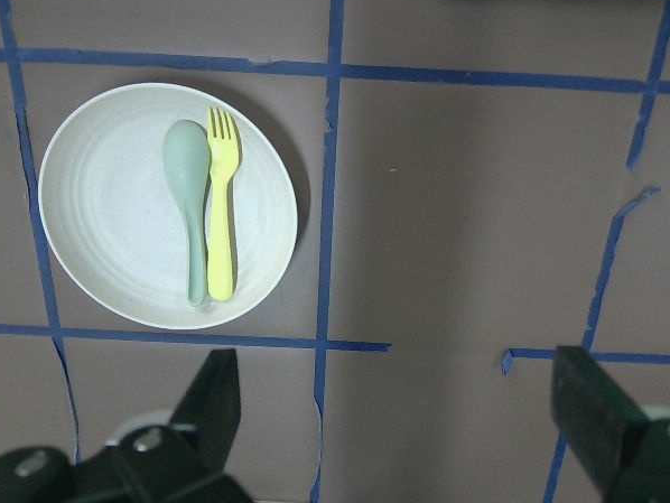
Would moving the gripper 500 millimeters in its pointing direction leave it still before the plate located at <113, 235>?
no
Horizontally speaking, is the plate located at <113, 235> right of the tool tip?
no
